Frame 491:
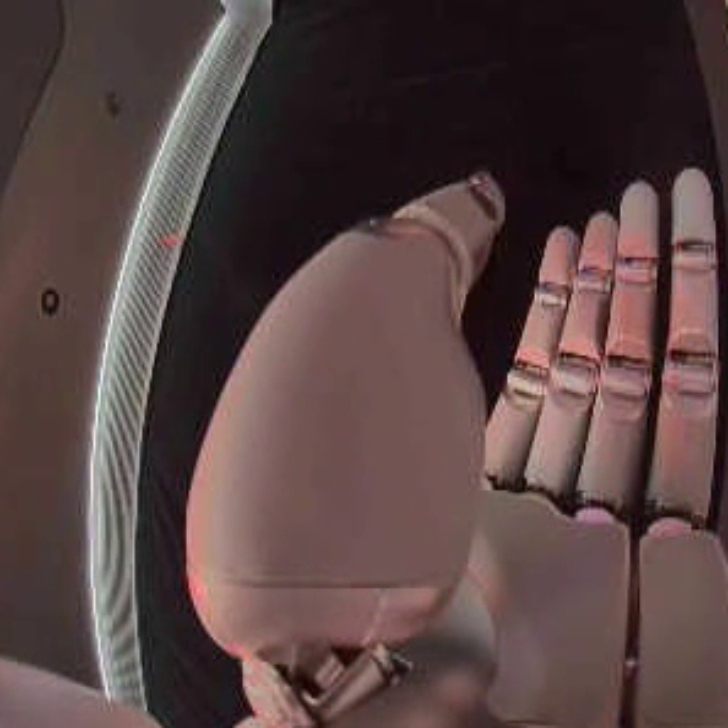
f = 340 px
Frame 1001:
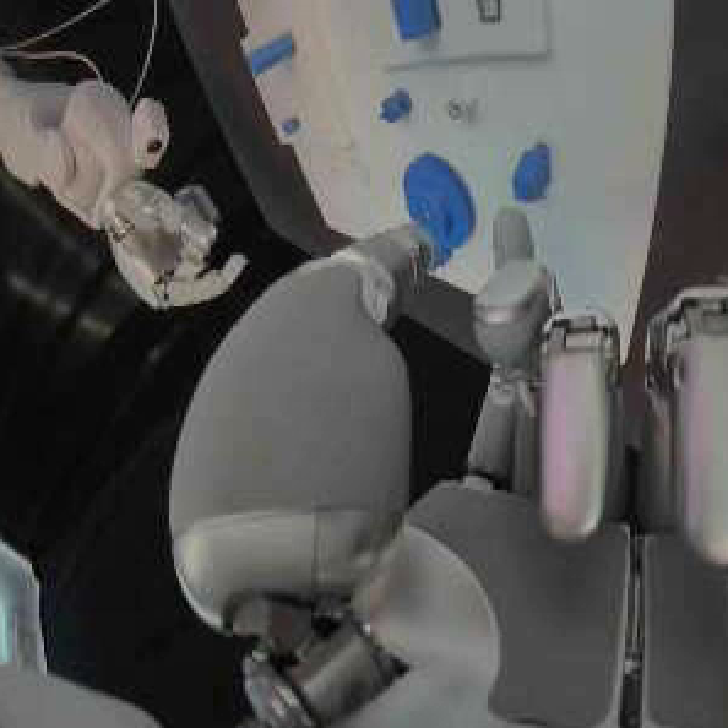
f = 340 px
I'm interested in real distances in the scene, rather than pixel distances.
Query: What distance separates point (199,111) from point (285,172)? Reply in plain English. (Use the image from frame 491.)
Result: Straight line: 61.3 centimetres.
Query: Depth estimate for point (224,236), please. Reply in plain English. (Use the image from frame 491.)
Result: Depth: 97.9 centimetres.
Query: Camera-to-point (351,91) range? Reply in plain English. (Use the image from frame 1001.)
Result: Estimated at 21.7 centimetres.
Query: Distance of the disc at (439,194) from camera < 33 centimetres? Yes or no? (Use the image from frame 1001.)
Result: Yes
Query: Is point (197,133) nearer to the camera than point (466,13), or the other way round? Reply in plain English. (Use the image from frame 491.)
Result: Point (466,13), I think.
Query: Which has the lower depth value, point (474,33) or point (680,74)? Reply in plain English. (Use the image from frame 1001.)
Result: Looks like point (680,74).
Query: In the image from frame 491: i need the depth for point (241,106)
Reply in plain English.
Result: It's roughly 112.3 centimetres from the lens.
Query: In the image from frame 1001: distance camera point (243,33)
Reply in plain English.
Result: Depth: 29.0 centimetres.
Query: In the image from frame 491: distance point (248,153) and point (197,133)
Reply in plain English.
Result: It comes to 32.8 centimetres.
